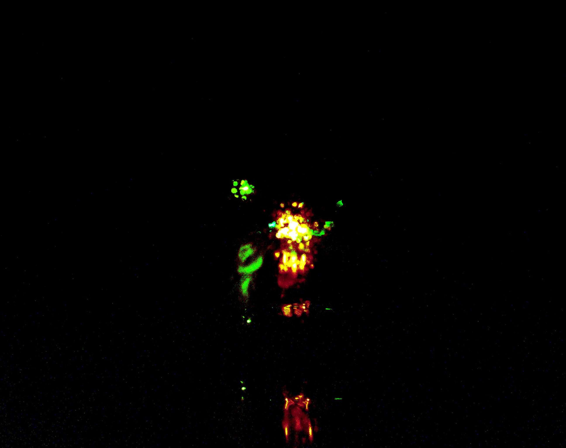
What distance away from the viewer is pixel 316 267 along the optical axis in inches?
289

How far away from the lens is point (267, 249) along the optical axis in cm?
1276

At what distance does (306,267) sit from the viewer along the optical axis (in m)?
7.01

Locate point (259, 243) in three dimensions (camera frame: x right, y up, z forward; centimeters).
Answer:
(-213, -160, 1639)

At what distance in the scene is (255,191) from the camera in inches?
1158

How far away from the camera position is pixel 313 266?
7.54 m

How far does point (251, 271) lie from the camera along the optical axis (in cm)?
672

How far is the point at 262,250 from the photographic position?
11.8 meters

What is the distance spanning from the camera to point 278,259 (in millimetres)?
8857

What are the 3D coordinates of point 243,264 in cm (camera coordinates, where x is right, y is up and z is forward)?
(-159, -153, 782)

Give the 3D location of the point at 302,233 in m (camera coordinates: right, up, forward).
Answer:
(1.12, -0.80, 15.56)

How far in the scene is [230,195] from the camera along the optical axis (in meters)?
24.5

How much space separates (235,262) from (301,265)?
2.67m

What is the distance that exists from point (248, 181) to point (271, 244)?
12550 millimetres
